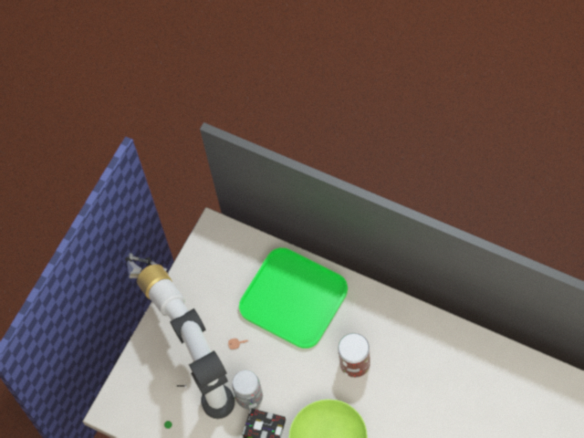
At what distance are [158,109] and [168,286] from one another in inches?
51.09

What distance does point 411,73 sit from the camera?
4.86 meters

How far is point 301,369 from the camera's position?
12.246ft

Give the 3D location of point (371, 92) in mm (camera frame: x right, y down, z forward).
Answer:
(247, -392, 4844)

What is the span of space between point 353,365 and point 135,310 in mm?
907

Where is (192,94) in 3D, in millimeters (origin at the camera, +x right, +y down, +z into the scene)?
(-309, -389, 4886)

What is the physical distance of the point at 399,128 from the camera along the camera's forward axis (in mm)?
4784

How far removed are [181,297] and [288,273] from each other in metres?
0.31

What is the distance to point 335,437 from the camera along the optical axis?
3651mm

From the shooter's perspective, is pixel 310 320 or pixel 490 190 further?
pixel 490 190

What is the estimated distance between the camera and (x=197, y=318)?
3.61 m

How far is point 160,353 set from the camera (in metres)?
3.77

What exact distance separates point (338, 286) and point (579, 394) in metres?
0.63

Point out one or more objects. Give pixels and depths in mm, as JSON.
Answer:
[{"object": "can", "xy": [354, 355], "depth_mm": 3621}, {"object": "jar", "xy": [247, 389], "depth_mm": 3609}]

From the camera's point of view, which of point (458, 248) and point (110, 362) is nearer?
point (458, 248)

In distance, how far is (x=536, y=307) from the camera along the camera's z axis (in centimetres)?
365.7

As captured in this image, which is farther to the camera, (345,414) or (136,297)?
(136,297)

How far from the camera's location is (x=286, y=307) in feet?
12.47
